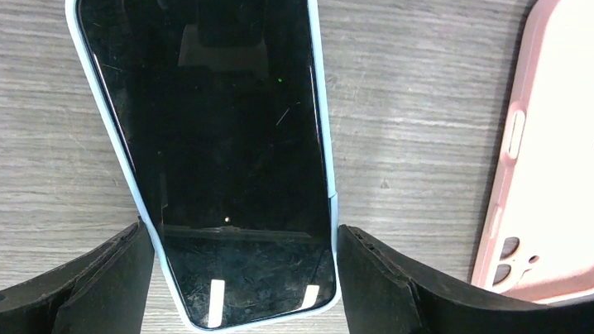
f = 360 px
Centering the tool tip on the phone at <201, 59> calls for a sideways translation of 1.3 cm left.
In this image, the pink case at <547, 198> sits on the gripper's right.
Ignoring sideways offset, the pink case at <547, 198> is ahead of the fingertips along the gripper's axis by 2.0 cm.
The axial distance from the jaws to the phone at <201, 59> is 2.3 cm.
